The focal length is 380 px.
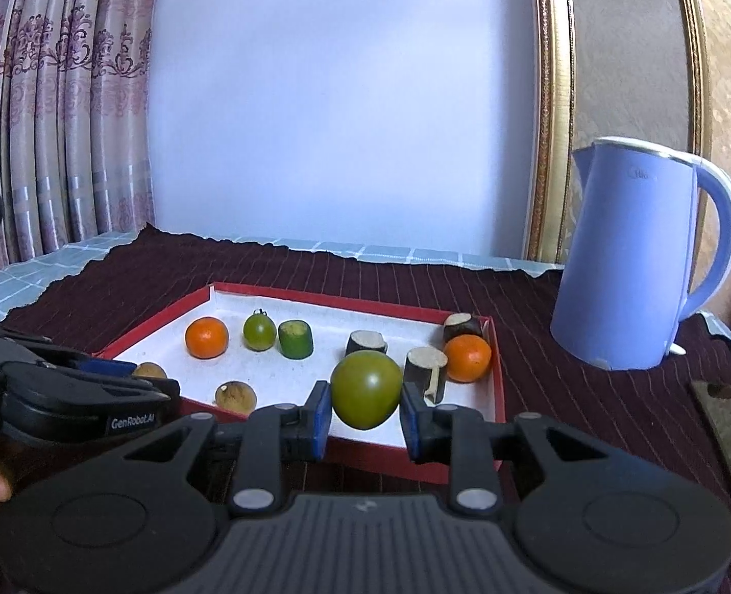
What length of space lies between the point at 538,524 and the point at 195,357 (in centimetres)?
34.6

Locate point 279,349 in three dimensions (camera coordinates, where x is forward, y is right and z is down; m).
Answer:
(0.356, -0.082, 0.050)

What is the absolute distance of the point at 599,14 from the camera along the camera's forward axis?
1.659ft

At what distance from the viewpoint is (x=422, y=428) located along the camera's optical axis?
9.6 cm

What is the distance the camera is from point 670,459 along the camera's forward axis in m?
0.20

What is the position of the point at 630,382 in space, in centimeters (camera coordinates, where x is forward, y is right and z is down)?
(29.1, 25.2, 8.1)

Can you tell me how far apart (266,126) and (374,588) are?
108.2 cm

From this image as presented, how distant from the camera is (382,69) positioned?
79.9 cm

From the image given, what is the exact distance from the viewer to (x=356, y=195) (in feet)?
3.10

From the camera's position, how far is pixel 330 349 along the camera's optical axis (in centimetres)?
35.9

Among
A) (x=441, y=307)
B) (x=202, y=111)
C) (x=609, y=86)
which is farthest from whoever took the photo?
(x=202, y=111)

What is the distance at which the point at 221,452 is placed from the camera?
83mm

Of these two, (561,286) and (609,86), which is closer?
(561,286)

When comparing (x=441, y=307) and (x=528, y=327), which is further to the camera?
(x=441, y=307)

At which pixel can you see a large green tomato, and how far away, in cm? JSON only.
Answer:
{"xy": [366, 389], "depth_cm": 13.2}

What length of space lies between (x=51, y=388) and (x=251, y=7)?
3.781 ft

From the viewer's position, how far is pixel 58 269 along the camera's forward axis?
1.903 ft

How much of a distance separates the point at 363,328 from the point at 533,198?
0.52 m
